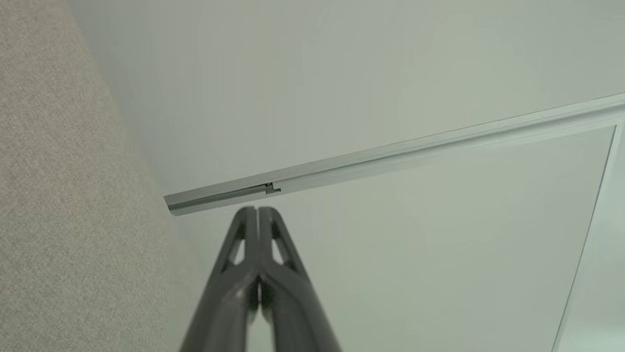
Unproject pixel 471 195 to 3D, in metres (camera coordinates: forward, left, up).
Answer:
(0.910, -0.383, -0.049)

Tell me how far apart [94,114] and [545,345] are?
1.528 m

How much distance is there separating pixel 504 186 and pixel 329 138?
0.453 m

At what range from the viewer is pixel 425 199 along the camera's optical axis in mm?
897

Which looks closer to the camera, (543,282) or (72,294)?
(72,294)

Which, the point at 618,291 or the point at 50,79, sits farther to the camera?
the point at 618,291

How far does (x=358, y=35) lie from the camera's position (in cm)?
68.5

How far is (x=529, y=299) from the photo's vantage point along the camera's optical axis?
3.725ft

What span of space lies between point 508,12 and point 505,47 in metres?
0.064

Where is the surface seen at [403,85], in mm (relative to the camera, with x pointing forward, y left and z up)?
(748, -181, 181)

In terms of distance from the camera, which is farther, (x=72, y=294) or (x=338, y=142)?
(x=338, y=142)

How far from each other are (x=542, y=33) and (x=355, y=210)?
1.693ft

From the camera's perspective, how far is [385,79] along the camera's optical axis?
73.5 centimetres

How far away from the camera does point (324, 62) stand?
696 mm

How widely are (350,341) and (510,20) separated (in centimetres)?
94.0

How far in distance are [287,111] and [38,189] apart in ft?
1.805

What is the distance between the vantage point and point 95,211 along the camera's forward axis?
274mm

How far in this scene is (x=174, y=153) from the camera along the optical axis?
0.725m

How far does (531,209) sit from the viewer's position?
0.952 m

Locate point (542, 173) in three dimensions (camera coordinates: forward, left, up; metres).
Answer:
(0.899, -0.539, 0.006)

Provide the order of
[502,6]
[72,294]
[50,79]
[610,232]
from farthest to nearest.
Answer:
1. [610,232]
2. [502,6]
3. [50,79]
4. [72,294]

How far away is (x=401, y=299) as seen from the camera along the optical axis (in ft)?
3.476

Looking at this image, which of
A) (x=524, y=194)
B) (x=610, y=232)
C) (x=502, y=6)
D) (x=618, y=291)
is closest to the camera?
(x=502, y=6)
